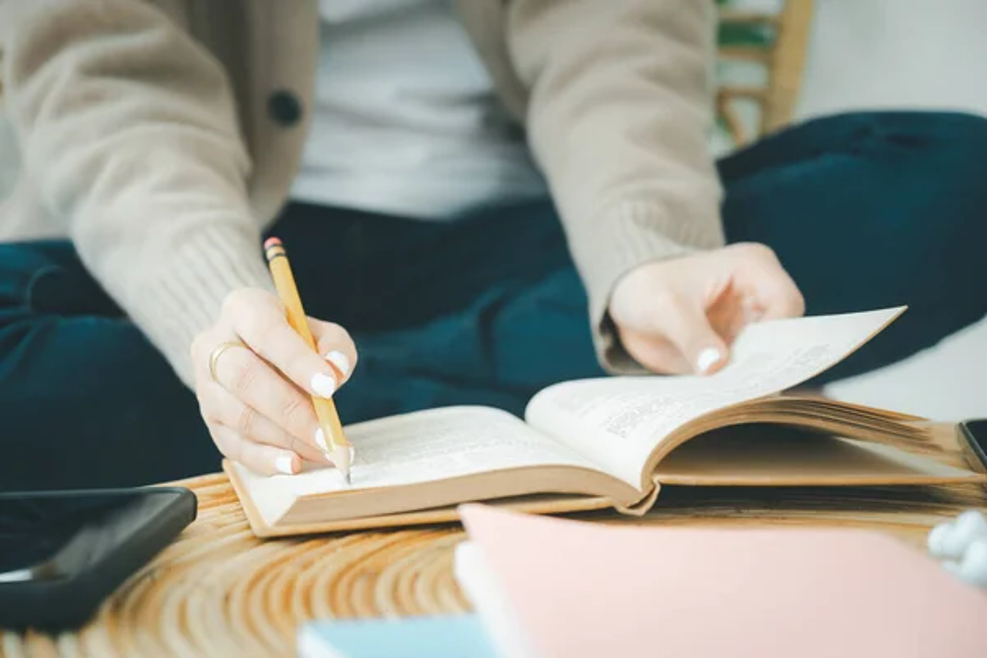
The camera is separated from the yellow pencil by 629 mm.
